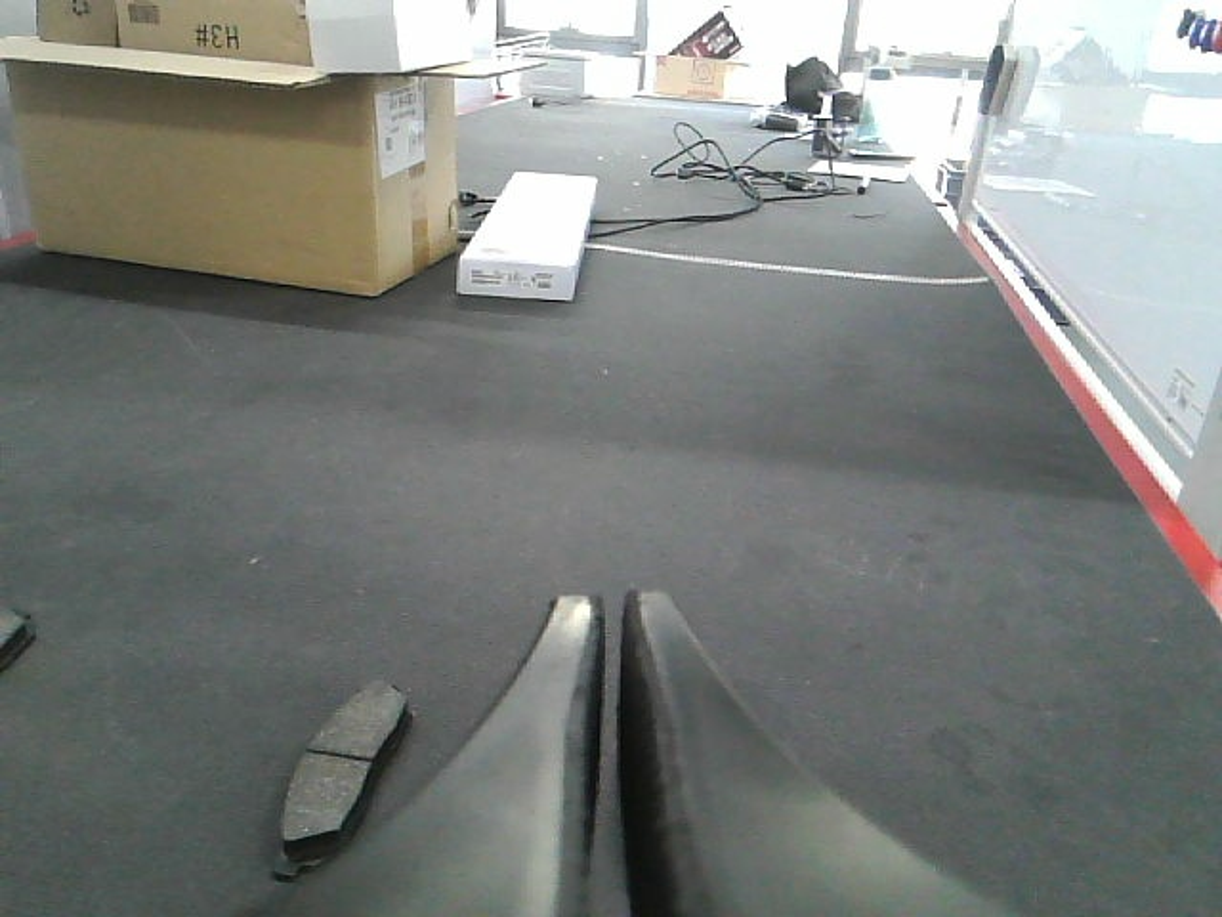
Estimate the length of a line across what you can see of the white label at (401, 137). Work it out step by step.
Physical span: about 9.0 cm
Endpoints: (399, 89), (403, 171)
Apparent span = sqrt((403 - 399)^2 + (171 - 89)^2) = 82 px
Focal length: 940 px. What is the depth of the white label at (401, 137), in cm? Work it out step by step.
Depth = focal length * physical span / apparent span = 940 * 9.0 / 82 = 103.2 cm
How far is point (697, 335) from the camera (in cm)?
105.2
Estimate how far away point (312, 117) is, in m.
1.022
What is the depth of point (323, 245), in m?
1.082
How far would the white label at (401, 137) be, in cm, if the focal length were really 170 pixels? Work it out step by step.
Depth = focal length * physical span / apparent span = 170 * 9.0 / 82 = 18.7 cm
